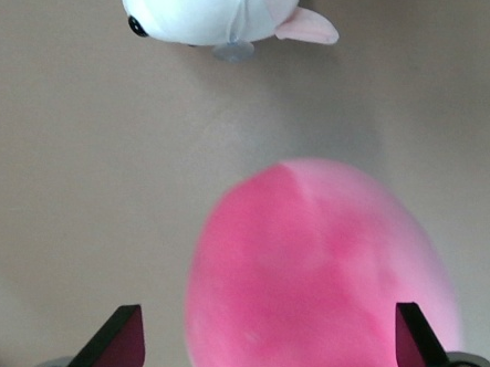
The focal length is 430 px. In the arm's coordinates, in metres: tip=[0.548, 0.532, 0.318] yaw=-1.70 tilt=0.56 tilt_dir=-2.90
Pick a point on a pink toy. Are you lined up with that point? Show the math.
Pink toy: pixel (309, 254)
Going straight down, the gripper lands at: (208, 29)
Error right in the image ~ 0.030 m
Error up in the image ~ -0.034 m
Image right, in the arm's axes = (cos(yaw), sin(yaw)) = (cos(-1.70), sin(-1.70)) = (-0.129, -0.992)
Image up, in the arm's axes = (-sin(yaw), cos(yaw)) = (0.992, -0.129)
Move = error right * image right + error up * image up = 0.030 * (-0.129, -0.992) + (-0.034) * (0.992, -0.129) = (-0.038, -0.025) m
New position = tip + move = (0.548, 0.532) + (-0.038, -0.025) = (0.510, 0.507) m
Distance to move = sqrt((-0.038)**2 + (-0.025)**2) = 0.045 m
Lined up (within 0.02 m)? 0.045 >= 0.02, so no
